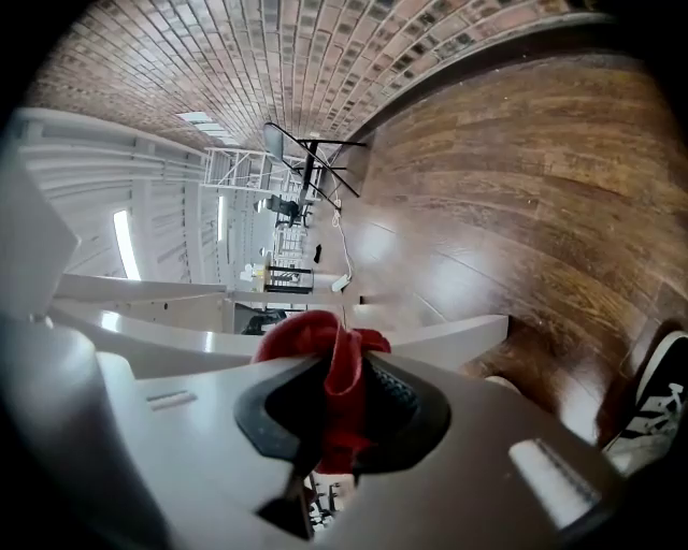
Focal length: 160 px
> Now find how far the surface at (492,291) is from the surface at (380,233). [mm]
597
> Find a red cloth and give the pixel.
(324,344)
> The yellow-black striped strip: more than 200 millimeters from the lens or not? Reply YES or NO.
not in the image
